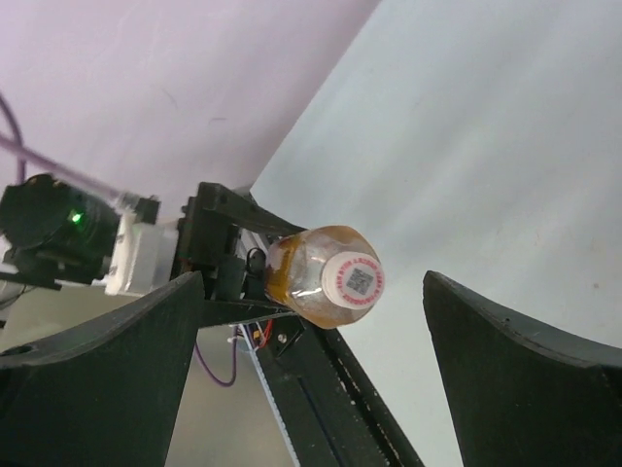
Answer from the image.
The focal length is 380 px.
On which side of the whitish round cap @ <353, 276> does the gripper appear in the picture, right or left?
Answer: left
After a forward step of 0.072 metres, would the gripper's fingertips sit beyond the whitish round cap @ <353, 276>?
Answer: yep
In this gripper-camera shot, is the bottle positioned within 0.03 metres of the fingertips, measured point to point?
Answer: nope
